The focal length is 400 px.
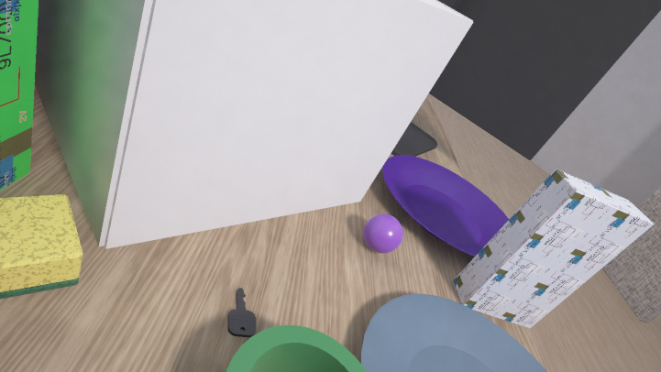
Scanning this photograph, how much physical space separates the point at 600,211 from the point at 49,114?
519mm

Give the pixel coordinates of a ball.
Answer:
(383, 234)

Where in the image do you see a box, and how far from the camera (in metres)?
(548, 249), 0.399 metres

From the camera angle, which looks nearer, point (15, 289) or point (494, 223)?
point (15, 289)

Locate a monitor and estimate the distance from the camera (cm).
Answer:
[534,27], 59.9 cm

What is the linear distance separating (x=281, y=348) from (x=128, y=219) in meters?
0.149

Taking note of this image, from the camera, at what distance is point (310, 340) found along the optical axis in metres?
0.264

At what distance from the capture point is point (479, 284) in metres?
0.432

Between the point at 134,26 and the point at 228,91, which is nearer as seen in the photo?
the point at 134,26

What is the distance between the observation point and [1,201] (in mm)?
257

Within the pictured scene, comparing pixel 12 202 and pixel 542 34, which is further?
pixel 542 34

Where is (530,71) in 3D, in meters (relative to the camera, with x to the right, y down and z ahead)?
(0.294, -0.169, 0.614)

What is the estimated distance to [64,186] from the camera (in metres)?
0.330

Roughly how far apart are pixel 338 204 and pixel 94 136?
280mm

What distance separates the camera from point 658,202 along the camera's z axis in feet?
7.172

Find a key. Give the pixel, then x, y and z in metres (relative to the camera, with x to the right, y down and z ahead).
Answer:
(241,318), at (-0.068, 0.101, 0.307)

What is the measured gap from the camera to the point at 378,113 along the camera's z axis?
40.7cm

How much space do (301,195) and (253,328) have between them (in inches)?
6.15

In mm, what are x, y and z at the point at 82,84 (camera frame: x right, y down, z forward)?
(-189, -77, 295)

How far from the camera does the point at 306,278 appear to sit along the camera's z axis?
37.4 cm

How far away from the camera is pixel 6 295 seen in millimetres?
242
